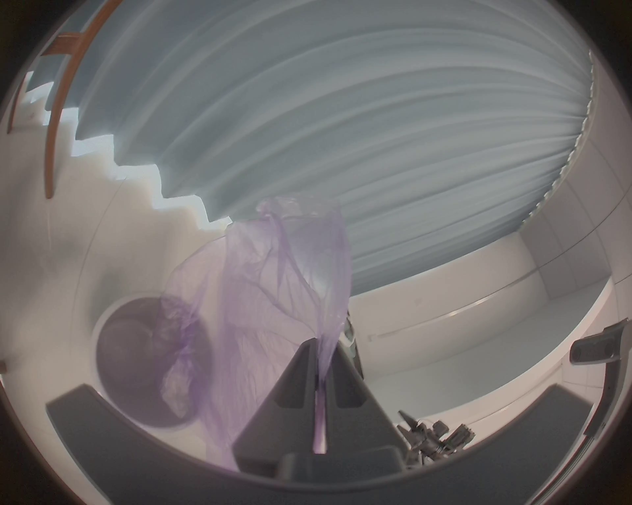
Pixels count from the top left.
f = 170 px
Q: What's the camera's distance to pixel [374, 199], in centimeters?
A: I'd estimate 71.7 centimeters.
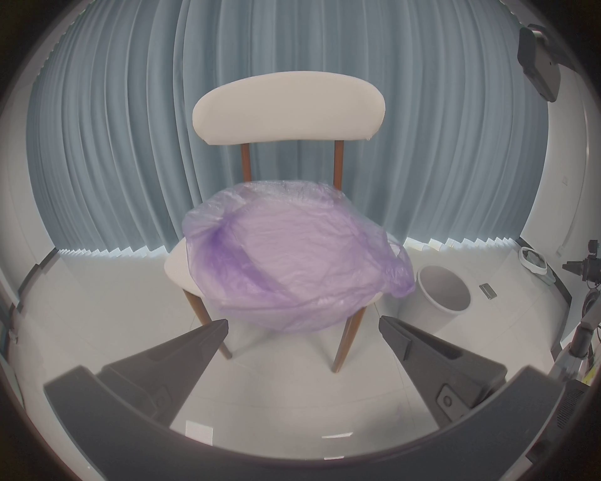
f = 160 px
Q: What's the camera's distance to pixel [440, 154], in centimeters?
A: I'd estimate 64.9 centimeters.
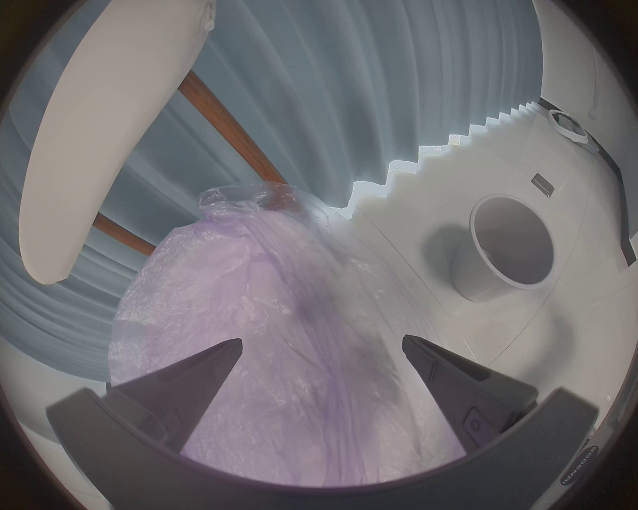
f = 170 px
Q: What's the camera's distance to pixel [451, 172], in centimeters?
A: I'd estimate 57.6 centimeters.
